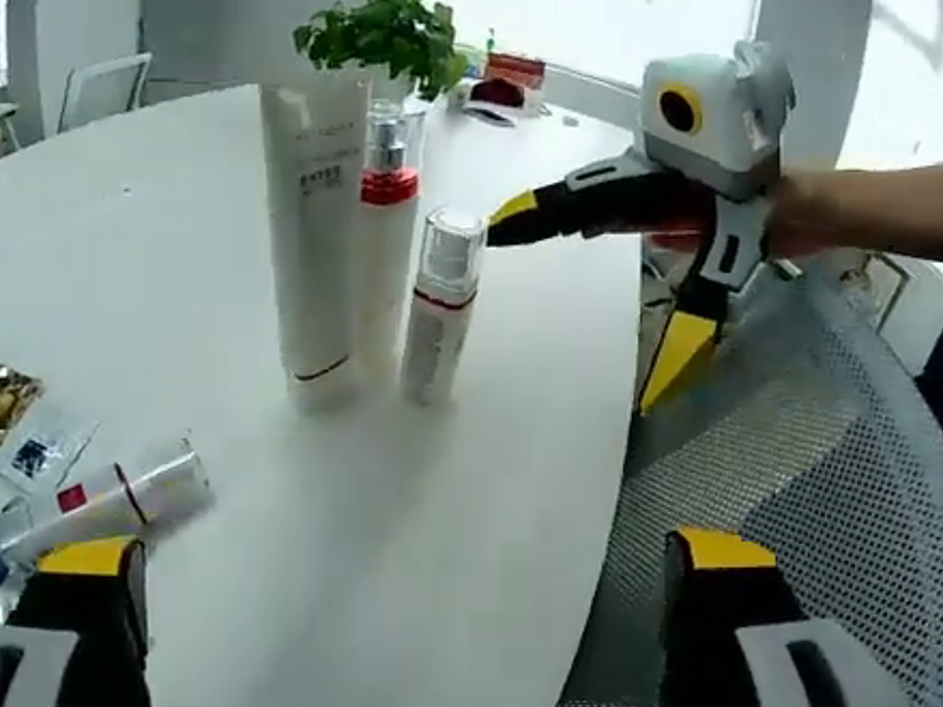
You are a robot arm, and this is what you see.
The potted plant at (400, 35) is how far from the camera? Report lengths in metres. About 0.795 metres.
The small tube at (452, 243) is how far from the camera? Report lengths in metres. About 0.213 metres.
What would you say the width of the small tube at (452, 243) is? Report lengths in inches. Approximately 1.3 inches.
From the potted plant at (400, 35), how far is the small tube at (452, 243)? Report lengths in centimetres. They're about 81.8 centimetres apart.
